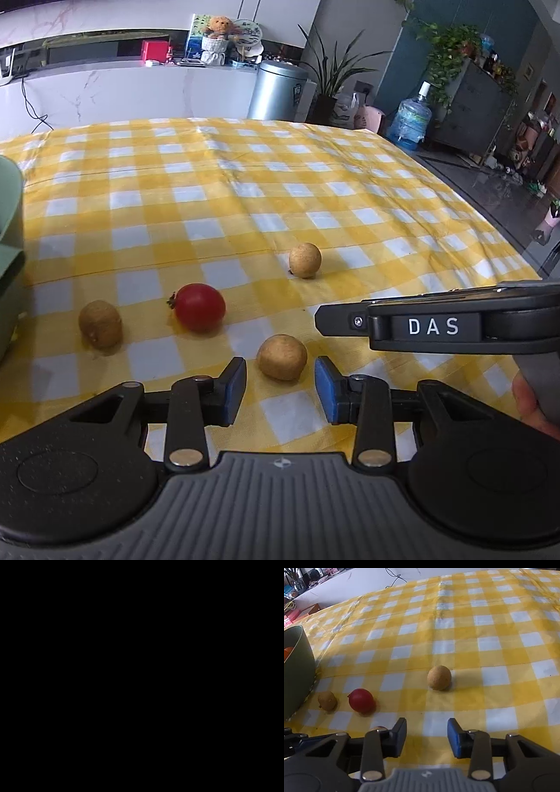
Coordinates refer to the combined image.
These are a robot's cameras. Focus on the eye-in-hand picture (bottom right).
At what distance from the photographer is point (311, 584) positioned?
63.74 inches

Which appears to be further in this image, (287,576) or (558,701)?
(287,576)

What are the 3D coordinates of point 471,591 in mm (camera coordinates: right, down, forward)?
(98, -179, 336)

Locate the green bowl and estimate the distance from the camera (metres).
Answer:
(304, 645), 0.237 metres

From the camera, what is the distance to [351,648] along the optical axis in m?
0.311

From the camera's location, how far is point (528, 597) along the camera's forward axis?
277mm

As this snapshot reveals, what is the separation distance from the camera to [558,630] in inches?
8.37

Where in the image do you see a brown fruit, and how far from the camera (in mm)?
(439, 677), 194 mm

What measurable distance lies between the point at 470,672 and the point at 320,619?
467mm

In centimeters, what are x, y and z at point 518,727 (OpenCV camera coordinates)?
(8.9, 4.5, 15.2)

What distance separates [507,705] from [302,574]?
2476 millimetres

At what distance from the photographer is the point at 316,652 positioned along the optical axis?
1.128 ft

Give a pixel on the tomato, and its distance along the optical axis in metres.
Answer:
(362, 701), 0.202 metres

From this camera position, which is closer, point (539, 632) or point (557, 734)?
point (557, 734)

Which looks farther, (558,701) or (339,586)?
(339,586)

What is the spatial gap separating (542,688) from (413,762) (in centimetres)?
15.2

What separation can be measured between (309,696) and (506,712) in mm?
280

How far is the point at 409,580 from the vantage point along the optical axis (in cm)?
149.7

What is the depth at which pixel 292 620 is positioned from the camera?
1.664m

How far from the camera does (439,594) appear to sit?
35.5cm
